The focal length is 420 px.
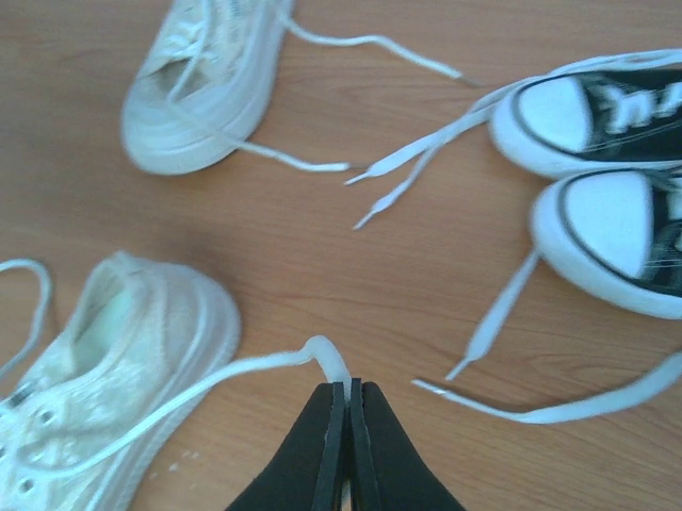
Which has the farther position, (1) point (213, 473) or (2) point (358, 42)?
(2) point (358, 42)

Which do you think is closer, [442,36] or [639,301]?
[639,301]

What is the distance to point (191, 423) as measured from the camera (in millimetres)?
260

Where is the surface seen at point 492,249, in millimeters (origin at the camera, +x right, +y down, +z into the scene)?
(104, -4, 287)

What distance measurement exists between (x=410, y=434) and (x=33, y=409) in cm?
20.3

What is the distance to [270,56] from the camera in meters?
0.36

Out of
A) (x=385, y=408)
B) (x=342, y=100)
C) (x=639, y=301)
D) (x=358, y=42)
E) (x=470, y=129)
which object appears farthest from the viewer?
(x=358, y=42)

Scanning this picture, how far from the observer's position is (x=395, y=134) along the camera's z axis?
0.34 m

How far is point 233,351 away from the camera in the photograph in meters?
0.27

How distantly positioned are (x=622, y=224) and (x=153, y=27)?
45.4cm

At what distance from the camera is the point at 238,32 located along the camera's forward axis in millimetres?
329

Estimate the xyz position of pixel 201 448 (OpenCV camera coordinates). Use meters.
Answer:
(-0.085, 0.118, 0.253)

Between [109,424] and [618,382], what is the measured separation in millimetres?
282

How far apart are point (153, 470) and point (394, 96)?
1.064 feet

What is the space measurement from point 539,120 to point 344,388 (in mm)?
261

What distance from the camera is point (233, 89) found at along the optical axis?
31.8cm

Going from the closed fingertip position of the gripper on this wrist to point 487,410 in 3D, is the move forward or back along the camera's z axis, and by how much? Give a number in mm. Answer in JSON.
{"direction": "forward", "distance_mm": 147}

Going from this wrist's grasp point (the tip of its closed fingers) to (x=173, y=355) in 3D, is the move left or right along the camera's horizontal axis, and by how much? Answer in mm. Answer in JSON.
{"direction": "left", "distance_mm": 91}

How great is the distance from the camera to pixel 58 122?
14.96 inches

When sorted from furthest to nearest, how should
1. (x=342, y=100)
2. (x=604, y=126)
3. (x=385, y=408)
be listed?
(x=342, y=100) → (x=604, y=126) → (x=385, y=408)

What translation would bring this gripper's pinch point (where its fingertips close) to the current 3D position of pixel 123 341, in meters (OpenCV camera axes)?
(-0.112, 0.010, 0.116)

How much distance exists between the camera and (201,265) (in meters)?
0.30

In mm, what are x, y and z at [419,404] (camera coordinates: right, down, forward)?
(47, 90, 251)

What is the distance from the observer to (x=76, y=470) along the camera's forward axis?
20.0cm

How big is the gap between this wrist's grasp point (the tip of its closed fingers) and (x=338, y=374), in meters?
0.007

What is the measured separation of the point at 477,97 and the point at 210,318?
27.1 cm

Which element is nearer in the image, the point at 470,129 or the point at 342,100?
the point at 470,129
